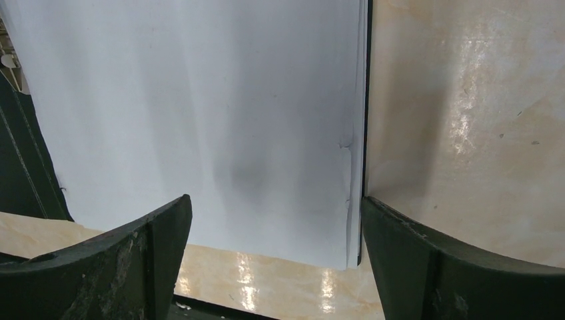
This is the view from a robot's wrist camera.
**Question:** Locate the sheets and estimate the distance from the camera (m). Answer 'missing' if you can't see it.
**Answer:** 200,100, 0.156 metres

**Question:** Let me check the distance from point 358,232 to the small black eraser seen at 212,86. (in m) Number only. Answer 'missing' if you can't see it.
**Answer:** missing

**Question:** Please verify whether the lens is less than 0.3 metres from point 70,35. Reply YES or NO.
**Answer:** YES

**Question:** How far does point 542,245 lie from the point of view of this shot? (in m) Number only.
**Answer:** 0.132

